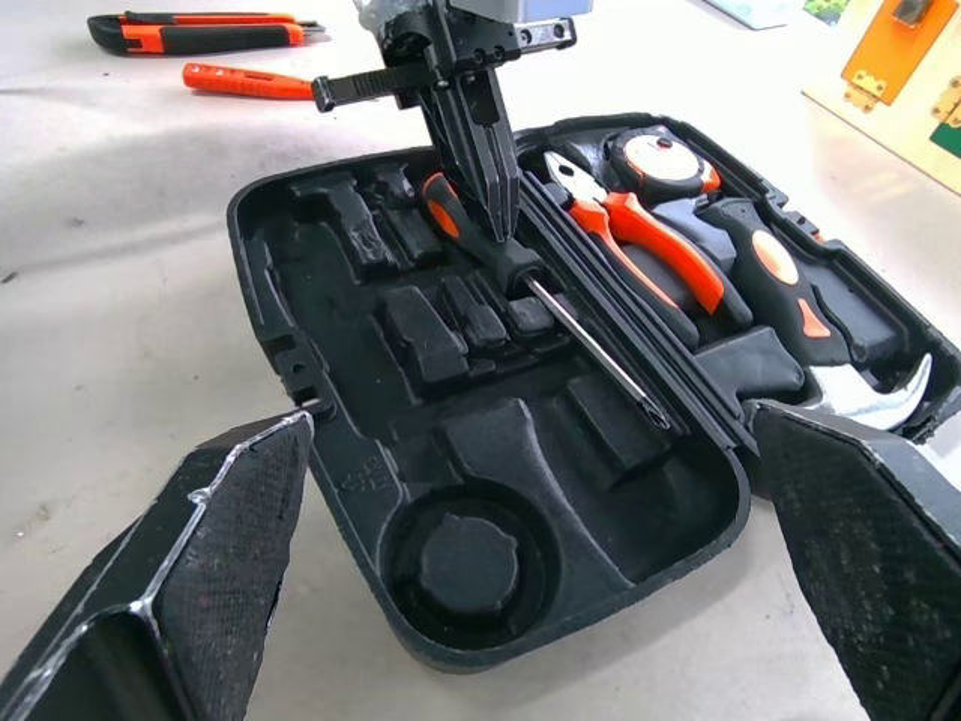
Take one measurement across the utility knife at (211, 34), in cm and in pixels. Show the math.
True size ≈ 15.0 cm
Opposite edges: (90, 34), (319, 34)
Size in the image = 319 - 90 = 229 px
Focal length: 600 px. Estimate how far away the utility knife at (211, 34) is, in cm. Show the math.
Depth = focal length * true size / size in the image = 600 * 15.0 / 229 = 39.3 cm
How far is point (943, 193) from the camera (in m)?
0.39
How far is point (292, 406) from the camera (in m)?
0.23
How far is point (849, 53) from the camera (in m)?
0.42
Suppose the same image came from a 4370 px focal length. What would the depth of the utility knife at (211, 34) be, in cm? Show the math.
Depth = focal length * true size / size in the image = 4370 * 15.0 / 229 = 286.2 cm
